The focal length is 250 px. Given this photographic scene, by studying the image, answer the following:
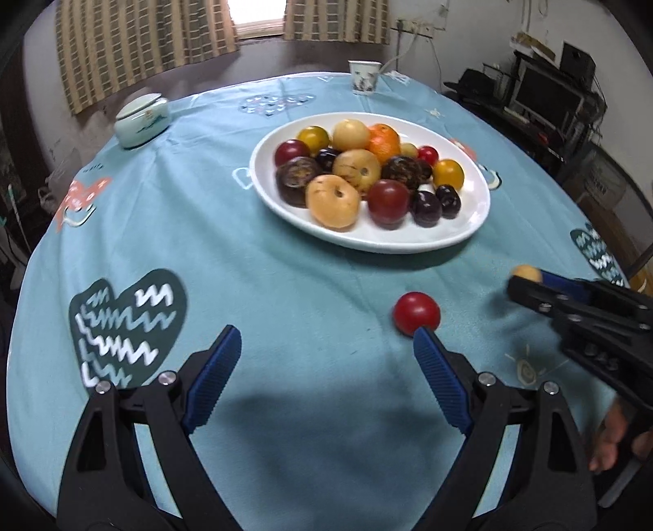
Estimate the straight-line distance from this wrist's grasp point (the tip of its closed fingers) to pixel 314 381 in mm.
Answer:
43

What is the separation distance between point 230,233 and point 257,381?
134 mm

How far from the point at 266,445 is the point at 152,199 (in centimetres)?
29.3

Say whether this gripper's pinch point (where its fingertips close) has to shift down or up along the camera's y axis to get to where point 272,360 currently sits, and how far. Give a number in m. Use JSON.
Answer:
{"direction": "down", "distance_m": 0.030}

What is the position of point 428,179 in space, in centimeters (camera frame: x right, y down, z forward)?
(11.3, -8.9, 25.2)

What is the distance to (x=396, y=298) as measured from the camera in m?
0.18

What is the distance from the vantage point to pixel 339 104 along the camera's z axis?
429 millimetres

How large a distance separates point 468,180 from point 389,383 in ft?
0.78

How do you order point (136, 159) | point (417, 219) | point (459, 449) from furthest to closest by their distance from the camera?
point (136, 159)
point (417, 219)
point (459, 449)

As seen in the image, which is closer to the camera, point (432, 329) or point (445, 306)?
point (432, 329)

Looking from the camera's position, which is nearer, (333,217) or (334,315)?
(334,315)

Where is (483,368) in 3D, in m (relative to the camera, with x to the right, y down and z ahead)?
(0.114, 0.079, 0.143)

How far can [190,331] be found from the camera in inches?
6.25

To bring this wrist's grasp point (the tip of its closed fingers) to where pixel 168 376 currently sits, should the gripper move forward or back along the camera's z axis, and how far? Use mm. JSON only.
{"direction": "back", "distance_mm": 63}

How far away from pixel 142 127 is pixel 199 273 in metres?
0.40

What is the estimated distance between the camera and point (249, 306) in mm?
174

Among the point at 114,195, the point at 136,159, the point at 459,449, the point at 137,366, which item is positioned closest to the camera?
the point at 459,449

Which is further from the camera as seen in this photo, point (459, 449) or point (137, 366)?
point (137, 366)

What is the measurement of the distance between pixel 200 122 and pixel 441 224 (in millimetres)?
462

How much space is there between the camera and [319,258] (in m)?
0.20

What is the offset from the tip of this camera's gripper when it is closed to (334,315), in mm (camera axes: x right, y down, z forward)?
(6, 4, 41)

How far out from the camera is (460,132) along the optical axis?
0.37 m

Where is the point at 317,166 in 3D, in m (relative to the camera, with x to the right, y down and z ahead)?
(-0.008, -0.086, 0.219)

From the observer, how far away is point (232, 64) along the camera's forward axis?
0.81m

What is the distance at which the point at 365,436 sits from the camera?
120 millimetres

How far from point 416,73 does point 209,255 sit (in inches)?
54.68

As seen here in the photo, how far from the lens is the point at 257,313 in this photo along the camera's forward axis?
17.1 centimetres
